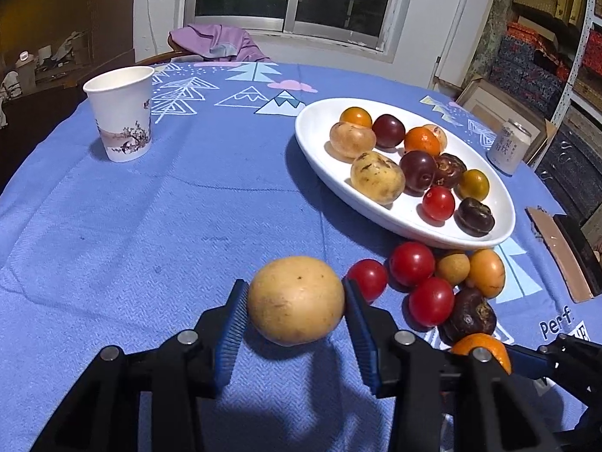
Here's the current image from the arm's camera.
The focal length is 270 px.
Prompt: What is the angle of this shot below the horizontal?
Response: 46 deg

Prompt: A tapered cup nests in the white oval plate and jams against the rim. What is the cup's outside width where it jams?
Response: 9.7 in

